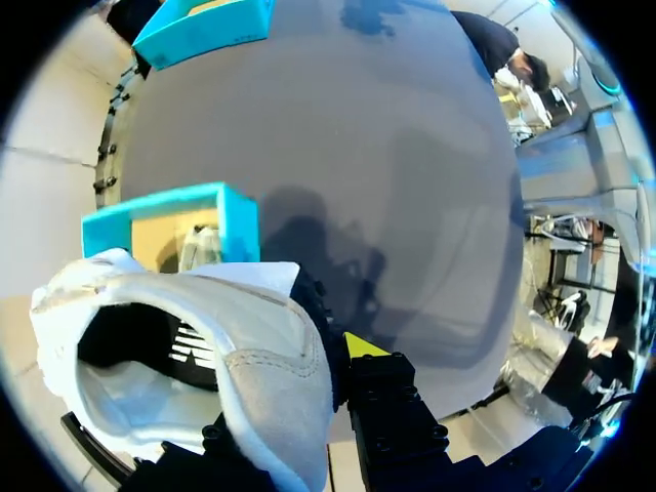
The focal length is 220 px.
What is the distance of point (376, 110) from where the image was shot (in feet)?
1.113

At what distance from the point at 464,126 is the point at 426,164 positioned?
0.559 ft

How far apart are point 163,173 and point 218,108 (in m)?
0.166

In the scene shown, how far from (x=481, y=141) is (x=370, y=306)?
45.5cm

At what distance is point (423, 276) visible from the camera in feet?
1.233

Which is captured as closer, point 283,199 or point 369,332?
point 283,199

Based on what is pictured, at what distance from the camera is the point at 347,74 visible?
0.327m

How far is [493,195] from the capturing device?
37.7 cm

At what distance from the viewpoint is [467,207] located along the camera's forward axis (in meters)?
0.373

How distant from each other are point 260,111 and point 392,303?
42.7 cm

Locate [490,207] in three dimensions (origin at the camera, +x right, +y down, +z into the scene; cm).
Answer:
(37.0, -9.8, 37.8)

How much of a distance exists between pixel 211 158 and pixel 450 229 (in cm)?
46.5

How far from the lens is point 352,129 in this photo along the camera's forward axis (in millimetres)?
340

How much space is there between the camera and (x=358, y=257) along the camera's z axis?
1.186ft

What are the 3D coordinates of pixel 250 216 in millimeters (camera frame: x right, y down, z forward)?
(-112, -51, 306)

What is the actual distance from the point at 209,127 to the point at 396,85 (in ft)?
1.251

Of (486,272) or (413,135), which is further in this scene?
(486,272)

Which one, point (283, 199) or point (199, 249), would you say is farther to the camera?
point (283, 199)

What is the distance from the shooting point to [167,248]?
0.324 m

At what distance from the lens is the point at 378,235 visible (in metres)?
0.361

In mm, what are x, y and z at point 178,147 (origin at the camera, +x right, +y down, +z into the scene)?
(-284, -201, 313)
